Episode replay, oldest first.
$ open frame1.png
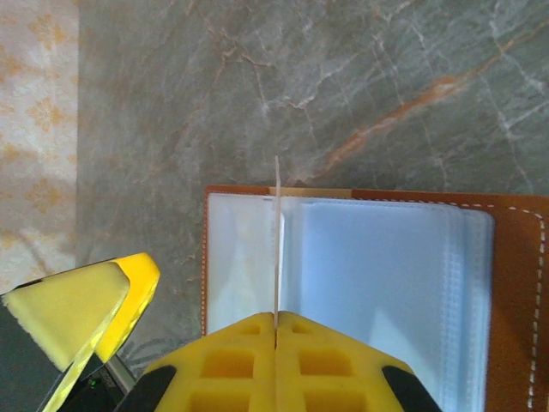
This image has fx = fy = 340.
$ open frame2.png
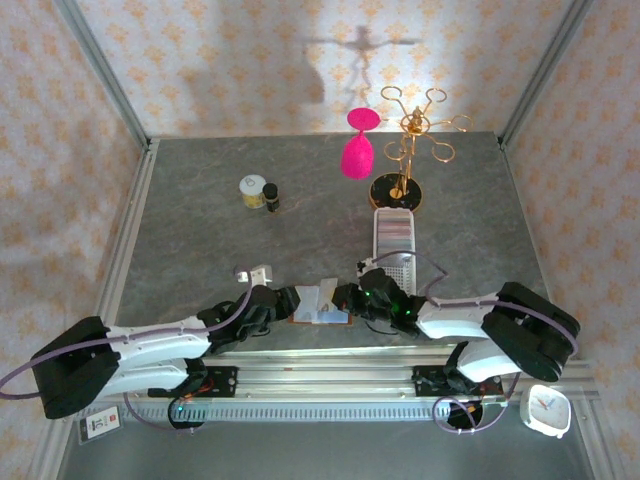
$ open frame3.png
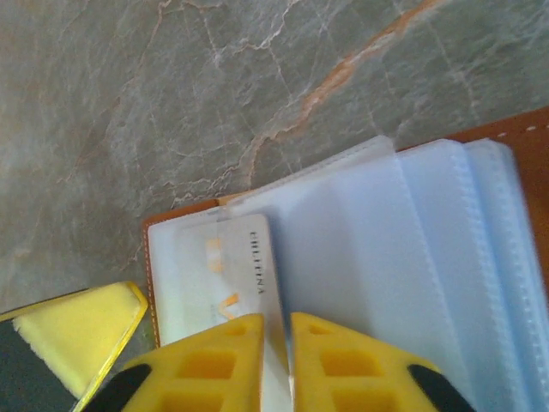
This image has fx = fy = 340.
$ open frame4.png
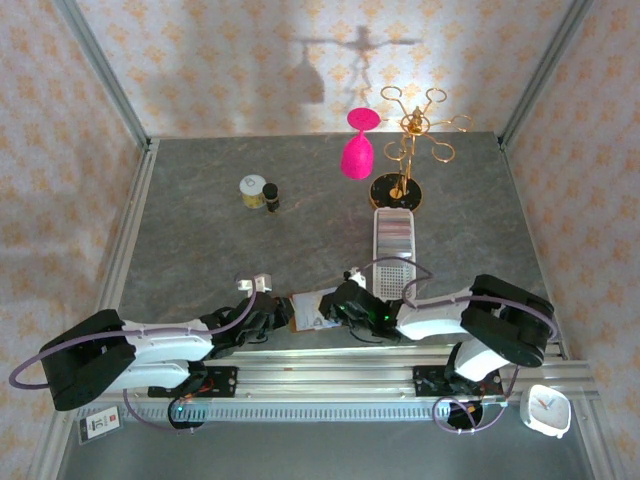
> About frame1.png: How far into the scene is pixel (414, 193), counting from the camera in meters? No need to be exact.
0.10 m
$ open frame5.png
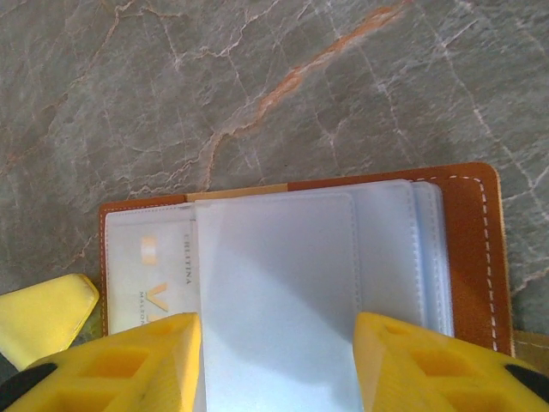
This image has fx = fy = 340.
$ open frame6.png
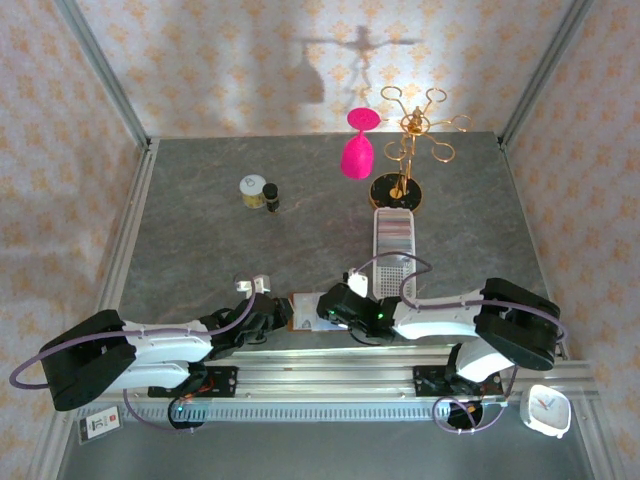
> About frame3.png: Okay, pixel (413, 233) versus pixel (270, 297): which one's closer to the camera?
pixel (413, 233)
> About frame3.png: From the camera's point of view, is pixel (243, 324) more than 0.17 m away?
no
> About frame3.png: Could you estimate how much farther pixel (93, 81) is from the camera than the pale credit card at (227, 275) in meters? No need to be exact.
0.10 m
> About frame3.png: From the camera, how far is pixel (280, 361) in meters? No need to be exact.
0.10 m
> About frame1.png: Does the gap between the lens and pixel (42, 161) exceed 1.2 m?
no
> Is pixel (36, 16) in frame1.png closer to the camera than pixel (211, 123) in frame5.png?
no
